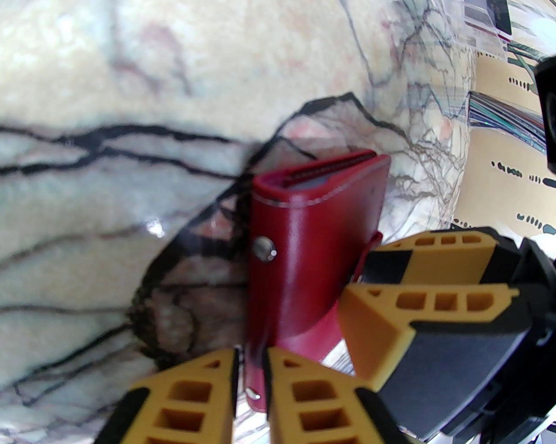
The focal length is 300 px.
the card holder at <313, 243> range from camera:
0.074 m
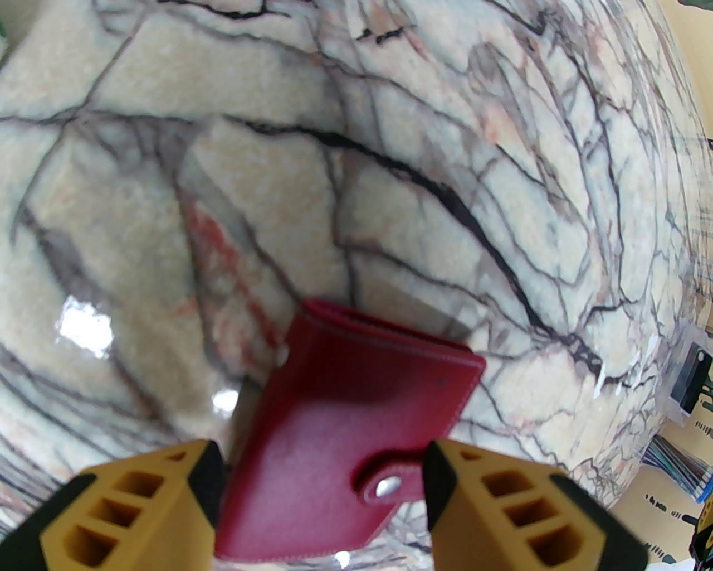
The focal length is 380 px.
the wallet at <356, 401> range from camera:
0.100 m
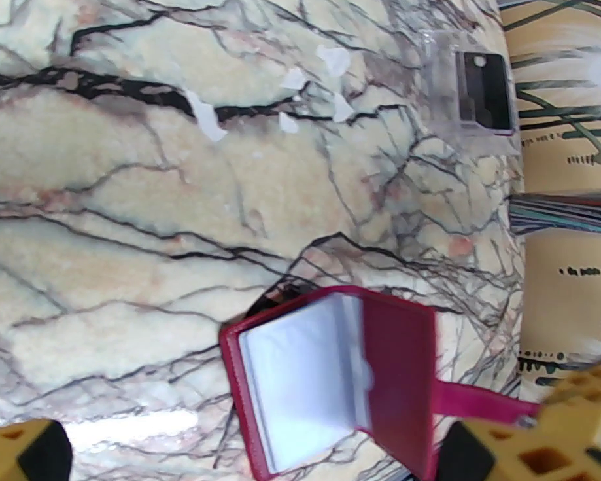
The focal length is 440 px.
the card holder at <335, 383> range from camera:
0.254 m
